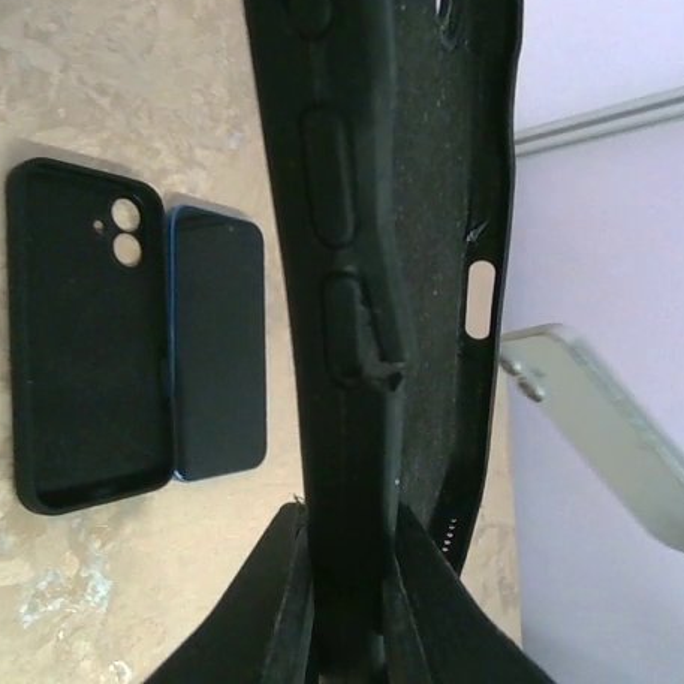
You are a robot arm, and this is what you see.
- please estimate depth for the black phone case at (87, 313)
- 26.5 centimetres.
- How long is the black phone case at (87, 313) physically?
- 15.2 centimetres.
